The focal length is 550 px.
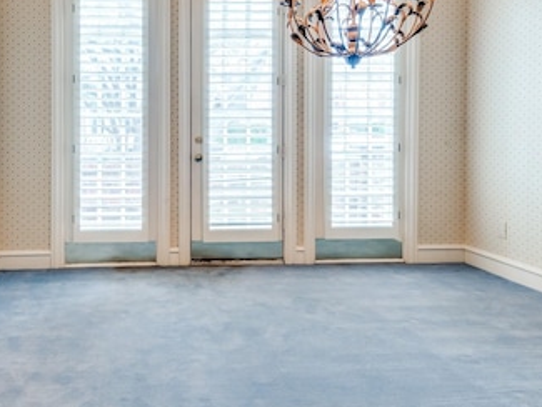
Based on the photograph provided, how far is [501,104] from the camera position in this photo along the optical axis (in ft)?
15.7

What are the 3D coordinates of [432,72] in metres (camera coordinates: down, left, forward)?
(-1.23, -1.49, 5.19)

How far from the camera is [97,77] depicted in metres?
4.71

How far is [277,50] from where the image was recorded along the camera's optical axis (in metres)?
4.94

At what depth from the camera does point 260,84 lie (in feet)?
16.2

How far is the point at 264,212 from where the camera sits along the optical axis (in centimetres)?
507

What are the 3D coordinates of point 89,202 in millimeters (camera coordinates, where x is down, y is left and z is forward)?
(-11, 1611, 4805)

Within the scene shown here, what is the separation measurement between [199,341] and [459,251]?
10.3ft

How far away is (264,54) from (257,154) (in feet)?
2.97

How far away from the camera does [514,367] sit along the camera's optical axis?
9.51 ft

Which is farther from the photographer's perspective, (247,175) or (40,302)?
(247,175)

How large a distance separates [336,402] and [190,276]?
7.83 feet

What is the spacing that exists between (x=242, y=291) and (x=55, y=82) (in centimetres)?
241

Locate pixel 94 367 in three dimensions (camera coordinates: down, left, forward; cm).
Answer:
(80, 87, 274)

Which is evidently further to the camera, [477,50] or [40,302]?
[477,50]

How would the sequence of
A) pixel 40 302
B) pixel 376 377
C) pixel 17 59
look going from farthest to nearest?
pixel 17 59, pixel 40 302, pixel 376 377

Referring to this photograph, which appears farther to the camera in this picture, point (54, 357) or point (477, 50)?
point (477, 50)

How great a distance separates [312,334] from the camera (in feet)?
10.9

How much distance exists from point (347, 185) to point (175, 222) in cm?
161

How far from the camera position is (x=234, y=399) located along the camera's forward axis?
8.10 ft

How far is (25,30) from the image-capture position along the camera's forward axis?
457cm

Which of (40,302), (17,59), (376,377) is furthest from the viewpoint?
(17,59)

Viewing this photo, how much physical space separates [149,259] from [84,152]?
1115mm
